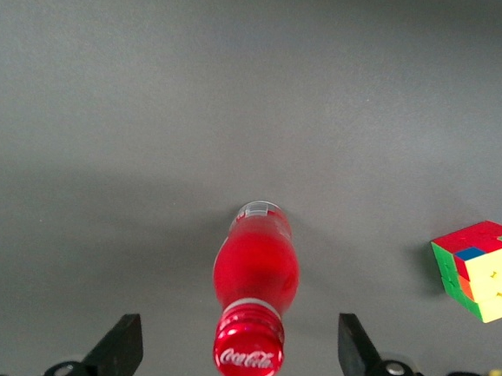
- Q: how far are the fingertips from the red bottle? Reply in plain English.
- 0.026 m away.
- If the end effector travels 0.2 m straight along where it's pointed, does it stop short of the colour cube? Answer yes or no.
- no
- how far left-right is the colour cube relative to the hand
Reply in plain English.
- It comes to 0.186 m to the right.
